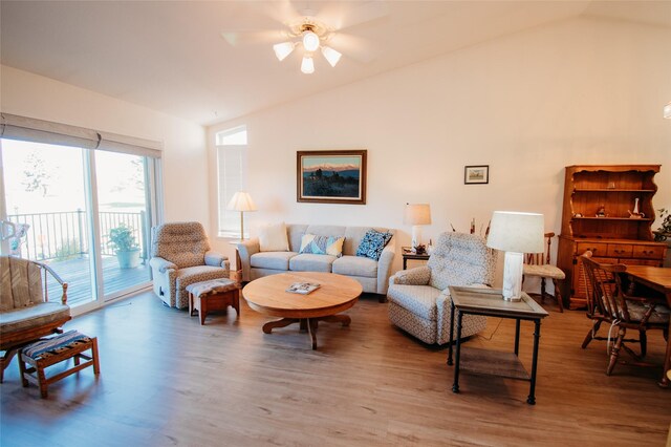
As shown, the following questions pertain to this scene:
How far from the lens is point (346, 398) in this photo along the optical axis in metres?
2.16

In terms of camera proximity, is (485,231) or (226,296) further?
(485,231)

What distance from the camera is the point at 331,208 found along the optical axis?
505 cm

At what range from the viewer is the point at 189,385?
228 cm

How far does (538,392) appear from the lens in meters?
2.25

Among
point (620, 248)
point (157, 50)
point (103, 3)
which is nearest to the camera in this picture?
point (103, 3)

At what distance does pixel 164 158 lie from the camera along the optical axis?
180 inches

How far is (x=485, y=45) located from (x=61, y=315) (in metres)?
5.60

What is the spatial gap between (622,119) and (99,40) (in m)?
5.80

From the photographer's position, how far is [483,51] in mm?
4199

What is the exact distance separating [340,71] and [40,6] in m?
2.99

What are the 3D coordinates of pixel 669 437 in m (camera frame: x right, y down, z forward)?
(1.48, 0.95, 1.37)

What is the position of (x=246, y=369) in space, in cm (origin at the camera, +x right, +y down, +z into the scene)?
(-71, 118, 249)

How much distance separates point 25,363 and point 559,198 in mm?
5861

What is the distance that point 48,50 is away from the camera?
270 cm

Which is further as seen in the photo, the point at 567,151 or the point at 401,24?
the point at 567,151

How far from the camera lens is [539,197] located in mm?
4203

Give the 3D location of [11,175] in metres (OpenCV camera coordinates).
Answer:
(-3.10, -0.46, 2.96)

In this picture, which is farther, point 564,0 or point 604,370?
point 564,0

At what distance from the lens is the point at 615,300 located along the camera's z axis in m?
2.58

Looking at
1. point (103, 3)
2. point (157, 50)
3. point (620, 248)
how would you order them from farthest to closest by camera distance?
1. point (620, 248)
2. point (157, 50)
3. point (103, 3)

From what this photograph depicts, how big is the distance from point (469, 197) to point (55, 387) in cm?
479

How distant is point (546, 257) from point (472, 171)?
5.03 ft
